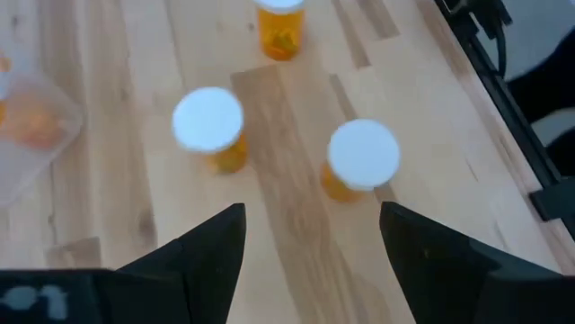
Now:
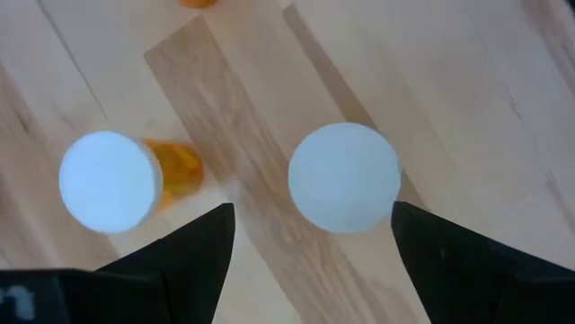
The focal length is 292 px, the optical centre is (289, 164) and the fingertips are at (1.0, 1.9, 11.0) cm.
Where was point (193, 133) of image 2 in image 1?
[248, 132]
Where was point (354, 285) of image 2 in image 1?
[343, 277]
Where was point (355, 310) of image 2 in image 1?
[340, 301]
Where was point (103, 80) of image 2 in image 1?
[195, 81]
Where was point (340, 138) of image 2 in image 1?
[364, 132]
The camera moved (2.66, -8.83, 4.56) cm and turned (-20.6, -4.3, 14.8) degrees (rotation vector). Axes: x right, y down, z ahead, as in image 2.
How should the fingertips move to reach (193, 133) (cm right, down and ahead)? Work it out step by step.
Same point in image 1: (248, 132)
Lens distortion: small
Without the rotation = (248, 132) rotated by (20.6, 4.3, -14.8) degrees = (245, 29)
Shift in y = 29 − 133 = -104 px
Pixels from centre = 29 − 164 = -135 px
Depth = (focal length × move down − pixels from centre × move ahead) ÷ shift = (292 × (-8.83) − (-135) × 4.56) ÷ (-104) = (-2578.36 − (-615.6)) ÷ (-104) = -1962.76 ÷ (-104) = 18.9 cm
Right of the camera = (x − centre x) × depth ÷ focal length = (193 − 289) × 18.9 ÷ 292 = -6.2 cm
Down from the camera = (y − centre y) × depth ÷ focal length = (133 − 164) × 18.9 ÷ 292 = -2.0 cm
Offset = (right, down, depth) − fingertips = (-6.2, -2.0, 18.9) − (1.0, 1.9, 11.0) = (-7.2, -3.9, 7.9) cm
Between the fingers? no
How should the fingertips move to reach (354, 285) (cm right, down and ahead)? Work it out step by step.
Same point in image 1: (343, 277)
Lens distortion: small
Without the rotation = (343, 277) rotated by (20.6, 4.3, -14.8) degrees = (375, 150)
Shift in y = 150 − 285 = -135 px
Pixels from centre = 150 − 164 = -14 px
Depth = (focal length × move down − pixels from centre × move ahead) ÷ shift = (292 × (-8.83) − (-14) × 4.56) ÷ (-135) = (-2578.36 − (-63.84)) ÷ (-135) = -2514.52 ÷ (-135) = 18.6 cm
Right of the camera = (x − centre x) × depth ÷ focal length = (354 − 289) × 18.6 ÷ 292 = 4.1 cm
Down from the camera = (y − centre y) × depth ÷ focal length = (285 − 164) × 18.6 ÷ 292 = 7.7 cm
Offset = (right, down, depth) − fingertips = (4.1, 7.7, 18.6) − (1.0, 1.9, 11.0) = (3.1, 5.8, 7.6) cm
Between the fingers? no
